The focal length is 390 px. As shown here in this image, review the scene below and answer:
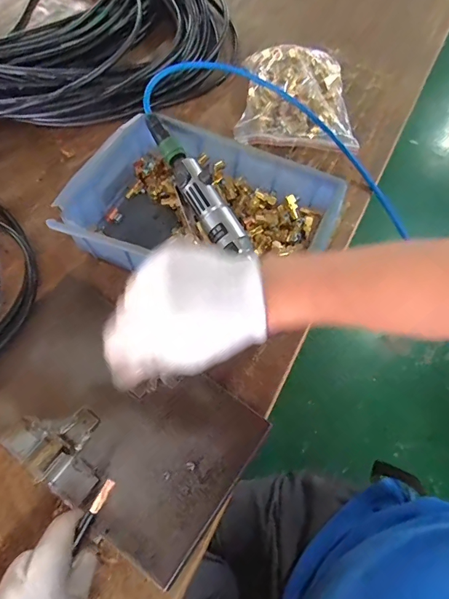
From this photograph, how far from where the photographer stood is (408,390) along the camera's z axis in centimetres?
120.3

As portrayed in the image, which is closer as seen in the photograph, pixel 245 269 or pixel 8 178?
pixel 245 269

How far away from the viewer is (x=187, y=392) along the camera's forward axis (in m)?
0.41

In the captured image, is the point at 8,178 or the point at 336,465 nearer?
the point at 8,178

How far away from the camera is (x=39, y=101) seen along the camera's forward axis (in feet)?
1.83

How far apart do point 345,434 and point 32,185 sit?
1.02 meters

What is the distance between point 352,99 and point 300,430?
0.83m

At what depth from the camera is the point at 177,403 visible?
40.6cm

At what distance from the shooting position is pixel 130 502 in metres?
0.36

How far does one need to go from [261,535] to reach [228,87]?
0.71 metres

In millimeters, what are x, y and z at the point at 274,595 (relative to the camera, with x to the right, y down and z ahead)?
(58, 339, 445)

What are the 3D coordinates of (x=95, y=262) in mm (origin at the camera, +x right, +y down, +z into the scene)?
(-168, -47, 503)

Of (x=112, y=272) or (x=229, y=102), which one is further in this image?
(x=229, y=102)

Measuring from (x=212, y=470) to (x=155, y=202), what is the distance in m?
0.35

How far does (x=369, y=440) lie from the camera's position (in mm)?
1142

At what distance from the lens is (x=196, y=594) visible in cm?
46.3

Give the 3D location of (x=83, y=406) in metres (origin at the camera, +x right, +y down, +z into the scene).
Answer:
(-0.144, 0.110, 0.396)

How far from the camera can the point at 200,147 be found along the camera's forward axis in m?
0.53

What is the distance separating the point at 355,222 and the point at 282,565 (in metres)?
0.46

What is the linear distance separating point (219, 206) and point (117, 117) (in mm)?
308

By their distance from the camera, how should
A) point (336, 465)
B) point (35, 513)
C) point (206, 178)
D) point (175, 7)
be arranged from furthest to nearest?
point (336, 465)
point (175, 7)
point (206, 178)
point (35, 513)

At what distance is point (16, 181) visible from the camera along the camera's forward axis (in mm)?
557

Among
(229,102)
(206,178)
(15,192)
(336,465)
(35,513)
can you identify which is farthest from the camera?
(336,465)
